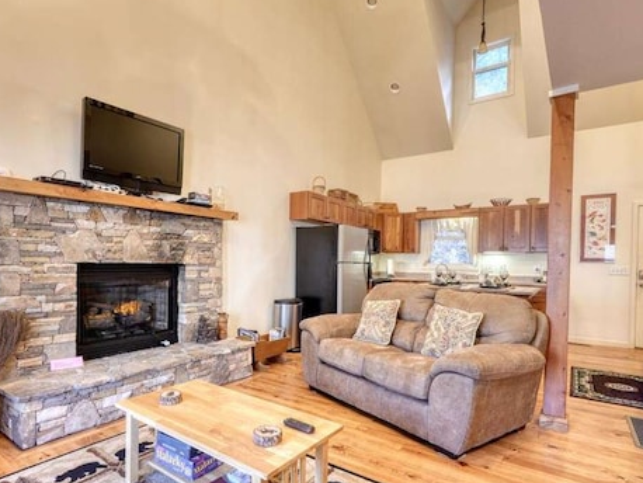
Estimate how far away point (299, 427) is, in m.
1.77
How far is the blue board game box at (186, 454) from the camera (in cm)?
185.6
